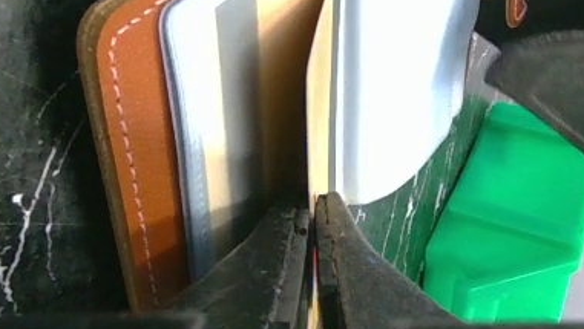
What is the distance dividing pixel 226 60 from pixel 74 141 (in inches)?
1.02

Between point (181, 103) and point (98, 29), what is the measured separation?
0.02m

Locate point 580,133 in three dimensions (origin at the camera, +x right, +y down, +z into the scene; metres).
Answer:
(0.086, -0.009, 0.194)

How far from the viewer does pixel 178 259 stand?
0.11 meters

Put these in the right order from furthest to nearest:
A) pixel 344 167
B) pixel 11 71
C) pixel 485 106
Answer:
pixel 485 106, pixel 344 167, pixel 11 71

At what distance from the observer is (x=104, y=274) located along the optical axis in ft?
0.37

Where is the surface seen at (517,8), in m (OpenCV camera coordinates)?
(0.078, -0.054, 0.223)

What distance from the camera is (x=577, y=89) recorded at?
186 millimetres

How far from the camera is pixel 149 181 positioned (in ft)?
0.33

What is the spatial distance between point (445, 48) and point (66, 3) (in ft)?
0.44

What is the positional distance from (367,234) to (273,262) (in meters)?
0.16

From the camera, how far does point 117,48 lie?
8.5 centimetres

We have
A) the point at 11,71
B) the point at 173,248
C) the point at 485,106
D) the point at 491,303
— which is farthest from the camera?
the point at 485,106

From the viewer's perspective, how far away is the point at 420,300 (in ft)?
0.28

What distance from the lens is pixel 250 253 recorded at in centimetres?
10.5

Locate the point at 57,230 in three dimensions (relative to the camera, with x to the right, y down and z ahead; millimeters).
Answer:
(-34, 9, 98)

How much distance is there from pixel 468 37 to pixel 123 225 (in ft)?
0.47

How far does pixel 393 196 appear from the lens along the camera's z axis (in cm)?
27.6

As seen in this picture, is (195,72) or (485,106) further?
(485,106)

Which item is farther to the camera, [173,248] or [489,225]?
[489,225]

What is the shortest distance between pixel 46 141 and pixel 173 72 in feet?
0.06

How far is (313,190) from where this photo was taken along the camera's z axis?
140 mm

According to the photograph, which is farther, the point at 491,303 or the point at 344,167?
the point at 491,303
